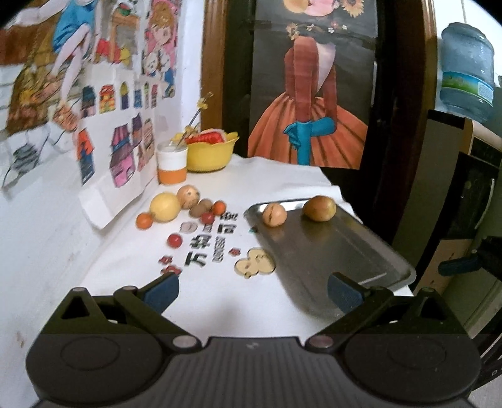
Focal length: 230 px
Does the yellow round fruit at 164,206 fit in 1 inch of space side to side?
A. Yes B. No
B.
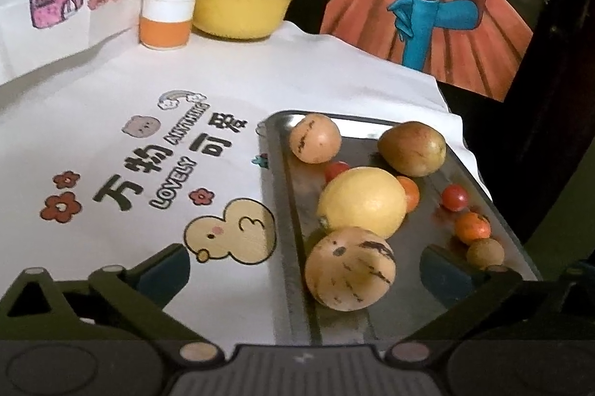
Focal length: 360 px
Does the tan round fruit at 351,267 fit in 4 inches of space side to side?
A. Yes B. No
A.
